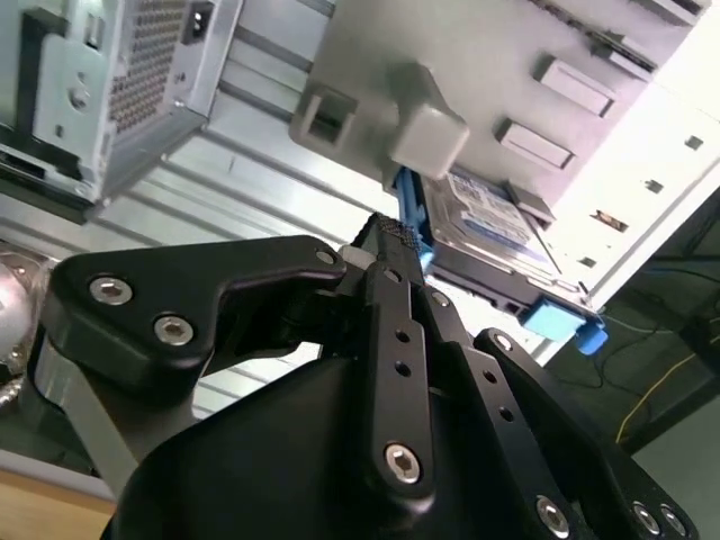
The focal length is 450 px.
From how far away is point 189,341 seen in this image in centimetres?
7.1

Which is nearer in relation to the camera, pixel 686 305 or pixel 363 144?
pixel 363 144

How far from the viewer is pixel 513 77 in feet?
1.016

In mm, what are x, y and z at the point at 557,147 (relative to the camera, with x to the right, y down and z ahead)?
(147, -89, 328)

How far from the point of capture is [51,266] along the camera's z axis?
42.1 cm

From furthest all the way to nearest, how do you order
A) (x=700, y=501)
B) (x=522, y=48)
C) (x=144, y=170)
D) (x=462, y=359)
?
(x=700, y=501)
(x=522, y=48)
(x=144, y=170)
(x=462, y=359)

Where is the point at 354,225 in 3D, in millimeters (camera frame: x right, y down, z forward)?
(-3, -37, 387)

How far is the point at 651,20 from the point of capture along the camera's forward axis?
0.287 meters

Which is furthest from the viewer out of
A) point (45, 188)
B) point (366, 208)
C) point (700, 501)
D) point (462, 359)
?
point (700, 501)

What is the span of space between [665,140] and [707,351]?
137.0 centimetres

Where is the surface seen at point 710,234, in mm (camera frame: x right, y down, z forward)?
(954, -90, 1193)

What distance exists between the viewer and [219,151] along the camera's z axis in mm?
356

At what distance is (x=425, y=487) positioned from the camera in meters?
0.061

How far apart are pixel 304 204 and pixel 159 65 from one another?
161mm

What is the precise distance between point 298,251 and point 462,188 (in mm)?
217

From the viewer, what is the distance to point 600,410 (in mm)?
1619

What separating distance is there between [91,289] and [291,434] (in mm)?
39

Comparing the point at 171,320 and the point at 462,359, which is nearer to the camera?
the point at 171,320

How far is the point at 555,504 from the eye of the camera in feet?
0.219

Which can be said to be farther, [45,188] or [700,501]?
[700,501]

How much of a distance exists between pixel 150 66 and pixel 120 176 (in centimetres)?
5.9

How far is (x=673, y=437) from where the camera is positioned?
1.618m

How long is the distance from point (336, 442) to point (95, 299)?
0.144ft
